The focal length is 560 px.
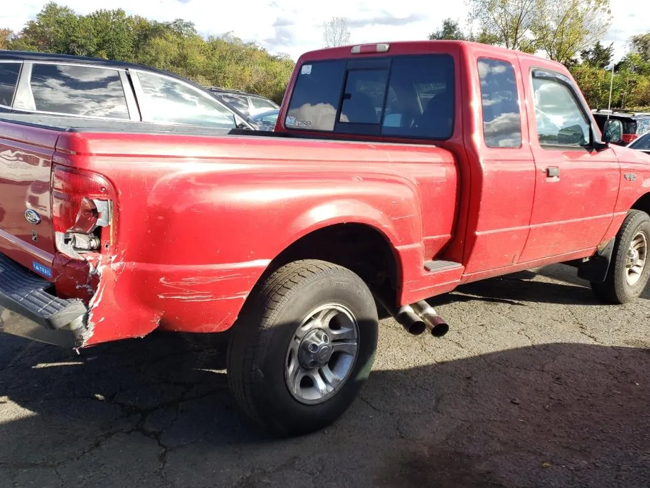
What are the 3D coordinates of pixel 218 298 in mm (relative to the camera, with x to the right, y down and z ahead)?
(-466, 237, 2449)

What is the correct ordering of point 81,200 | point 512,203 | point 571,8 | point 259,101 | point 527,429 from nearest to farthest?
point 81,200 → point 527,429 → point 512,203 → point 259,101 → point 571,8

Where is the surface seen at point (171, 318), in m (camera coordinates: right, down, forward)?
(-0.66, 0.32, 2.42)

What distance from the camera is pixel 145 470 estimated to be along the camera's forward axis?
102 inches

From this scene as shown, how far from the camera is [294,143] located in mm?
2718

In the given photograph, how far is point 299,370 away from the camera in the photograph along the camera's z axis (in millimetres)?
2836

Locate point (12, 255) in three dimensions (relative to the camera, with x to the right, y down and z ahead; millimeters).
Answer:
(-1483, 53, 2653)

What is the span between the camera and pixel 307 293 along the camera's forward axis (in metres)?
2.68

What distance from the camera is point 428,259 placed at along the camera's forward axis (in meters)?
3.55

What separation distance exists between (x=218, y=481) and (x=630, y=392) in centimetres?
260

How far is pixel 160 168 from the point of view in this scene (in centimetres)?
221

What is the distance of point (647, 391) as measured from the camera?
3.58 meters

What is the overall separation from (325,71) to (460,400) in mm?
2589

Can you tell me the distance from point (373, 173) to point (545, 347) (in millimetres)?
2173

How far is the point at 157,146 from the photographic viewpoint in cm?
220

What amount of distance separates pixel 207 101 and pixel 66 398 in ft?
11.7

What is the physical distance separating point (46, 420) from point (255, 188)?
1717 millimetres

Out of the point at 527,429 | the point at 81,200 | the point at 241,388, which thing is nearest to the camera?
the point at 81,200

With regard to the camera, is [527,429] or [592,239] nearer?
[527,429]

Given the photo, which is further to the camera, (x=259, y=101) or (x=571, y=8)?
(x=571, y=8)

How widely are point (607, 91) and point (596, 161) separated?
28445 mm

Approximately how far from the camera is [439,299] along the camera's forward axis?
505 centimetres

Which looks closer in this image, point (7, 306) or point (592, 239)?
point (7, 306)
